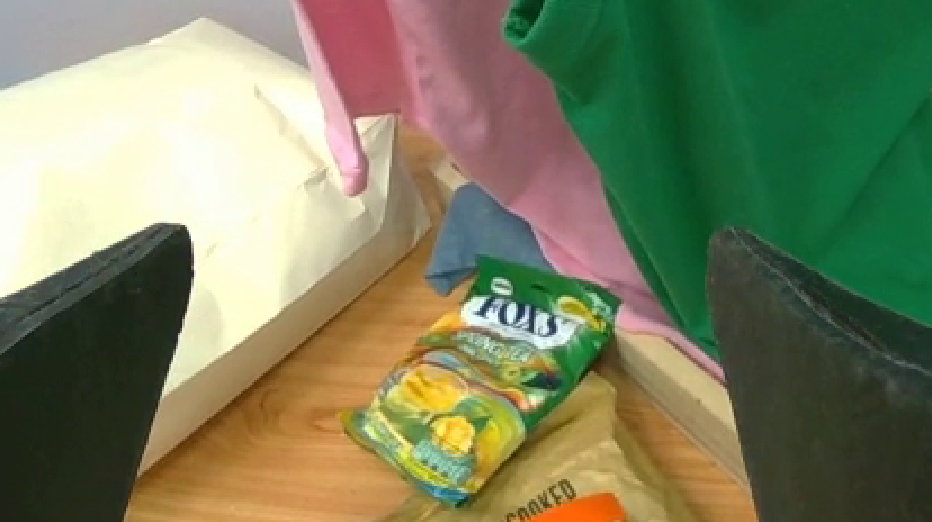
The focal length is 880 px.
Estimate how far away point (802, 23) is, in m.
0.401
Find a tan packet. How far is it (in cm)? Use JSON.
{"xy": [581, 453], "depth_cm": 46.7}
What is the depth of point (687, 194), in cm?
41.2
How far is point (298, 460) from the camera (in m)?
0.544
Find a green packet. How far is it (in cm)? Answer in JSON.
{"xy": [491, 370], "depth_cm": 51.3}
